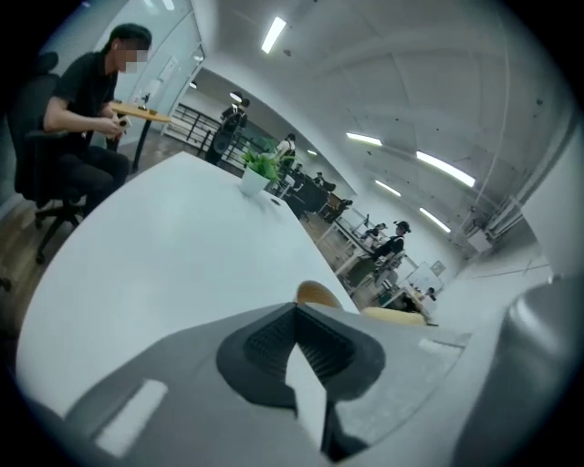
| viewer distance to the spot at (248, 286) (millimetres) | 206 |
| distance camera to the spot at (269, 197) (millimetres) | 663 |
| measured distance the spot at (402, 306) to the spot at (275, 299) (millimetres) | 4121 |
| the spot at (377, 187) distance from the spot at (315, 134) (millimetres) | 3278 |
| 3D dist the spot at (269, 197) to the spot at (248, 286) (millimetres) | 533 |
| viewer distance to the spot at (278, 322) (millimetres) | 82 |
